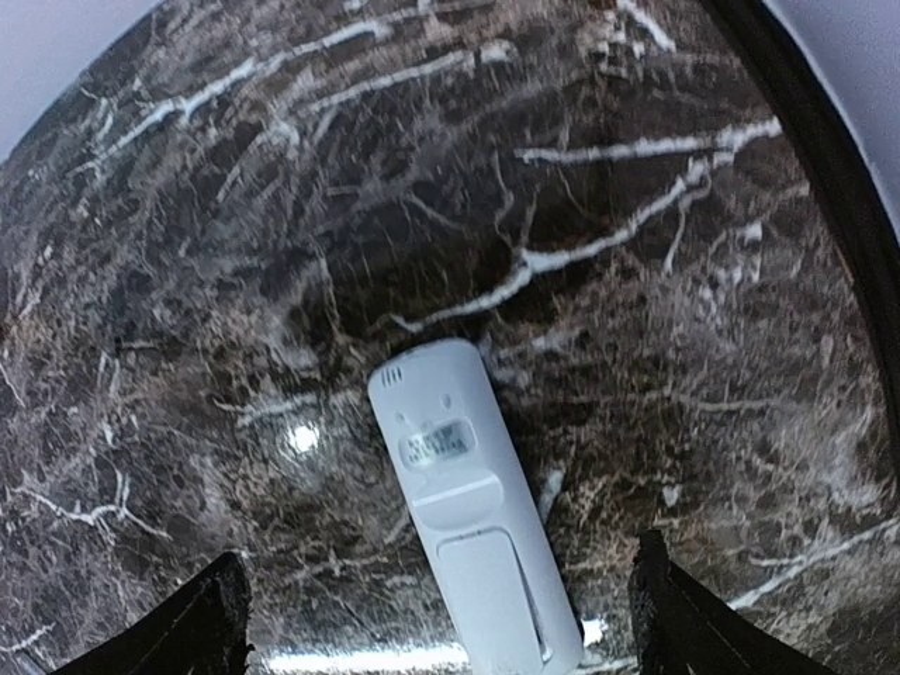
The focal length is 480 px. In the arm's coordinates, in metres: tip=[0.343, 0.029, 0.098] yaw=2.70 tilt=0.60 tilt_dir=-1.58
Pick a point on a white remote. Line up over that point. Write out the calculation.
White remote: pixel (457, 467)
Going straight down, the gripper lands at: (492, 508)
Error right in the picture ≈ -0.012 m
Error up in the picture ≈ 0.014 m
Picture right, in the arm's axes = (cos(yaw), sin(yaw)) = (cos(2.70), sin(2.70)) = (-0.904, 0.427)
Picture up, in the arm's axes = (-sin(yaw), cos(yaw)) = (-0.427, -0.904)
Move = error right × picture right + error up × picture up = -0.012 × (-0.904, 0.427) + 0.014 × (-0.427, -0.904) = (0.005, -0.018) m
New position = tip + move = (0.343, 0.029) + (0.005, -0.018) = (0.348, 0.011) m
Length of the move = √(0.005² + (-0.018)²) = 0.019 m
Already lined up (within 0.02 m)? 0.019 < 0.02, so yes
